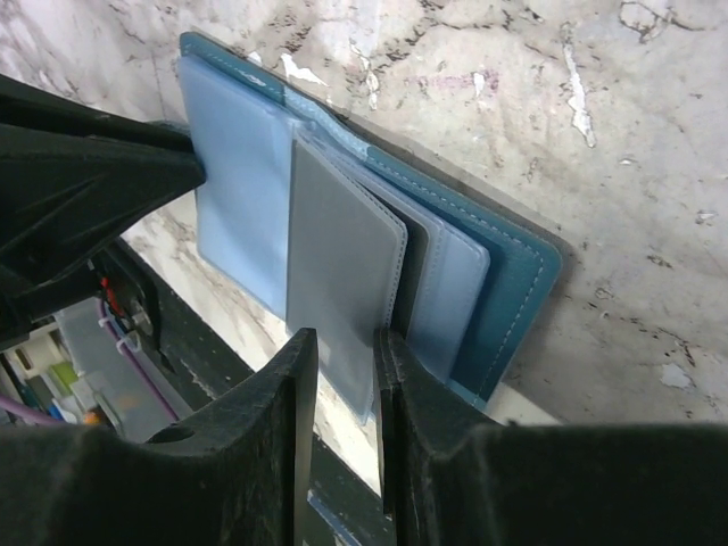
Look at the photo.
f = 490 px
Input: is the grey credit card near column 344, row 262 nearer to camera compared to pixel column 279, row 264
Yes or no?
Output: yes
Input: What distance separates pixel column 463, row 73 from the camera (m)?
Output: 0.112 m
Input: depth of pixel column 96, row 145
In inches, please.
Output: 7.0 in
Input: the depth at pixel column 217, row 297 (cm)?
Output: 27.3 cm
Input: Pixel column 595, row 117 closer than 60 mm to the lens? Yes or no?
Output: no
